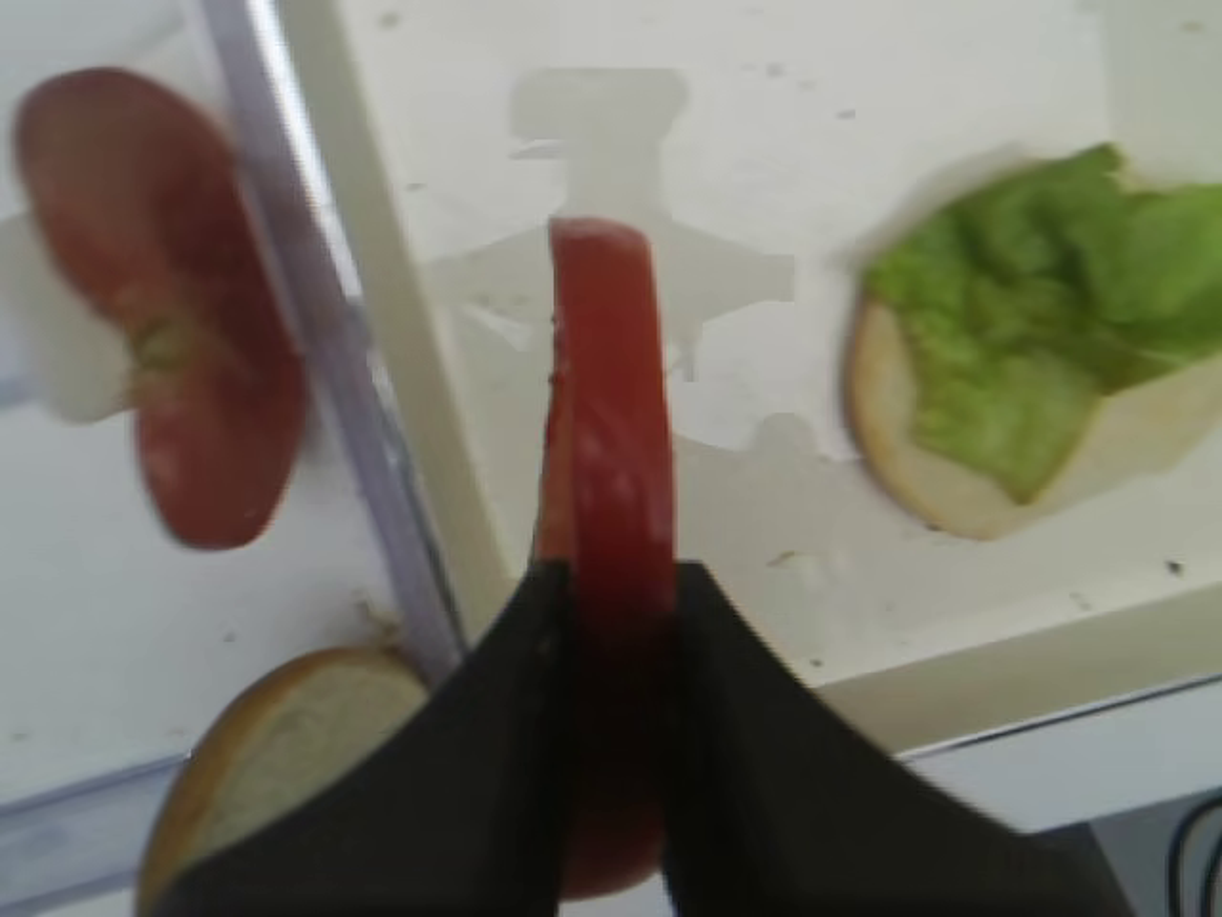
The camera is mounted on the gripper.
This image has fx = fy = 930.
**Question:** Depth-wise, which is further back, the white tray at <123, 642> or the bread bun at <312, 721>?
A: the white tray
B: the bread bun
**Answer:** A: the white tray

